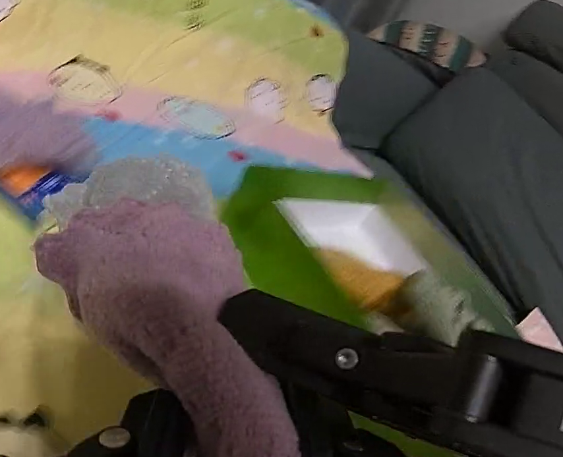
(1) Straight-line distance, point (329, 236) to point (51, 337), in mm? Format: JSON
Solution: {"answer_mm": 300}
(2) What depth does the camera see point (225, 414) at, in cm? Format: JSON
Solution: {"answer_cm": 8.0}
